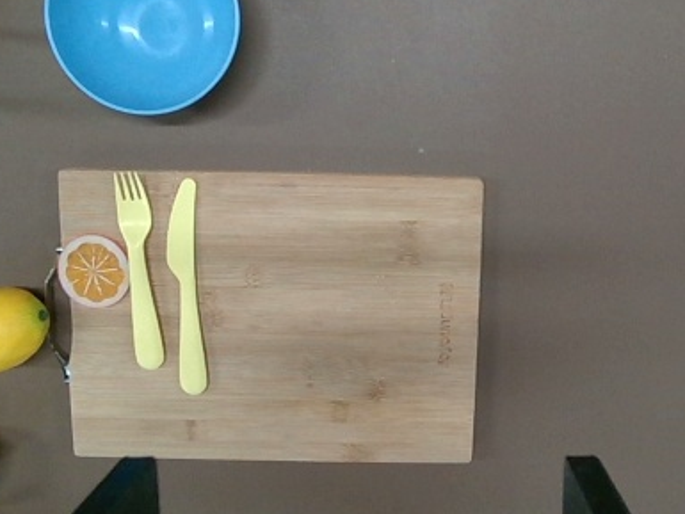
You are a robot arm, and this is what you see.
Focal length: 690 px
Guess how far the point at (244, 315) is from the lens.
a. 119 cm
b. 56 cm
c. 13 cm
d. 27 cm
b
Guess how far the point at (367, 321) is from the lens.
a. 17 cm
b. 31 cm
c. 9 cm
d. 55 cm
d
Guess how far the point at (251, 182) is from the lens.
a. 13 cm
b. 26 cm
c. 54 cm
c
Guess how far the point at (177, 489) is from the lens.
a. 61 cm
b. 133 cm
a
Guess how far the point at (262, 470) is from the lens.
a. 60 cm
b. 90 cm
a
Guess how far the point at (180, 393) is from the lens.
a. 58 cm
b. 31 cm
a
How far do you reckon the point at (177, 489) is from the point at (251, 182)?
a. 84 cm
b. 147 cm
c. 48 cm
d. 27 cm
d
